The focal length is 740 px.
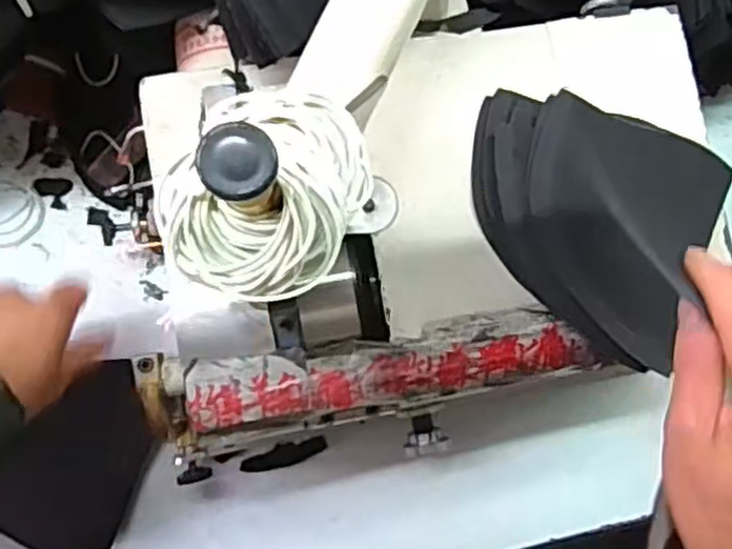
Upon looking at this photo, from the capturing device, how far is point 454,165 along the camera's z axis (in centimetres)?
44.7

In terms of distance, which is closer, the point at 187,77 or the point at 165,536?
the point at 187,77

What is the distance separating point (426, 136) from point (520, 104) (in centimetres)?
5.9

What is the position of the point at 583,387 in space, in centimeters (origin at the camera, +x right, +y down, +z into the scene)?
(16.4, 8.5, 55.2)

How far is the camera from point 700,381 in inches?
11.73

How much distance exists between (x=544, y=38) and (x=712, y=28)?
0.140m

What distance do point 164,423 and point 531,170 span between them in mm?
259

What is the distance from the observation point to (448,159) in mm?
447

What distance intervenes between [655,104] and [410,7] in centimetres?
19.8

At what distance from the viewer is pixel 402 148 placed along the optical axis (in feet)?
1.458

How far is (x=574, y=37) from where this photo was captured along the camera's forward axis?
45.8cm

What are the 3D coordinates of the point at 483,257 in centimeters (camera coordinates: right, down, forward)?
(7.1, -1.0, 44.3)

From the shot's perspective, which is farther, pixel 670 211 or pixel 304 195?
pixel 670 211

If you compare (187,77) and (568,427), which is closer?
(187,77)

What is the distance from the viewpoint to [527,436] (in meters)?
0.562

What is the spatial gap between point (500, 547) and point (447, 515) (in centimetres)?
4.7

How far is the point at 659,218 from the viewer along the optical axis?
42.6 cm

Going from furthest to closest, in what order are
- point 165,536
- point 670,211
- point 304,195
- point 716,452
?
point 165,536, point 670,211, point 716,452, point 304,195

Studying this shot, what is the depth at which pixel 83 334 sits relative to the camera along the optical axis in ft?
1.577

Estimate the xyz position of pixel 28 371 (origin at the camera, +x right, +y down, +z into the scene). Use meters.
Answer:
(-0.180, 0.052, 0.420)

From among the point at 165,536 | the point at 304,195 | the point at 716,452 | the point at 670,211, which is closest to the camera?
the point at 304,195

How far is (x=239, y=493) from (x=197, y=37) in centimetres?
31.8

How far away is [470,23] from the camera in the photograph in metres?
0.462
